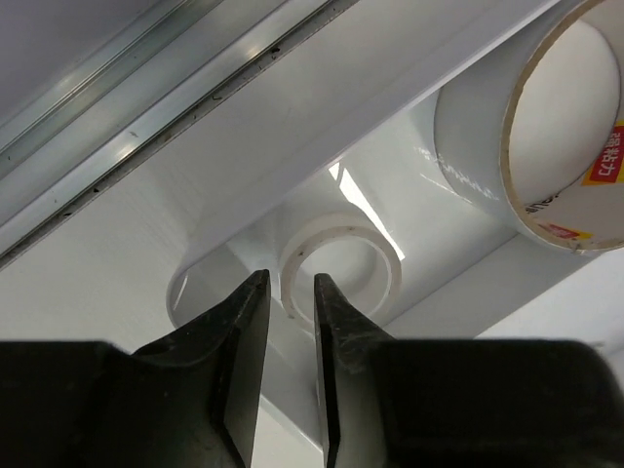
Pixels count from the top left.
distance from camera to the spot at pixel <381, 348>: 4 centimeters.
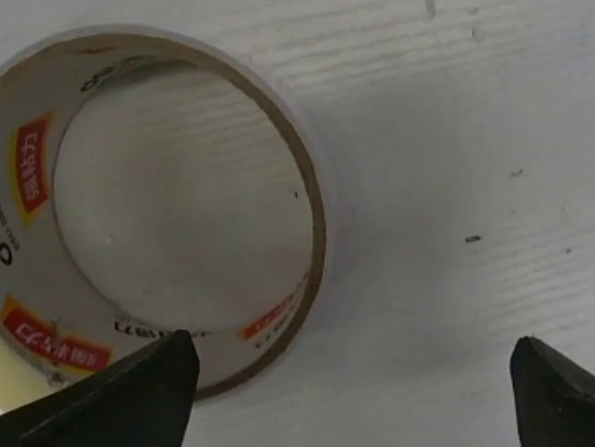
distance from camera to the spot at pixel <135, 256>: 20 centimeters.
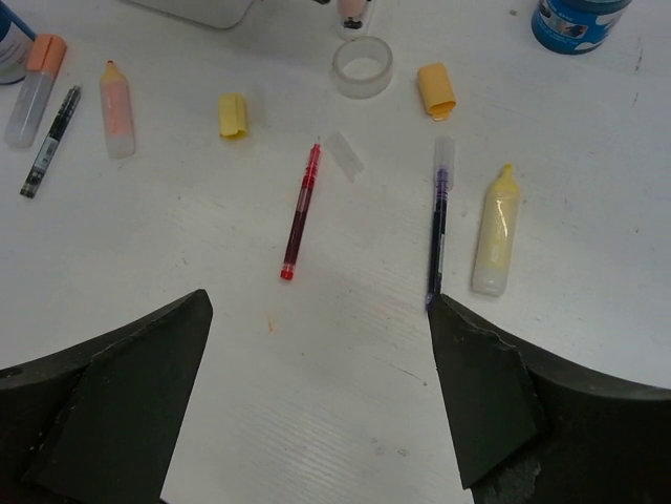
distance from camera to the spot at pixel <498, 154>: 33 centimeters.
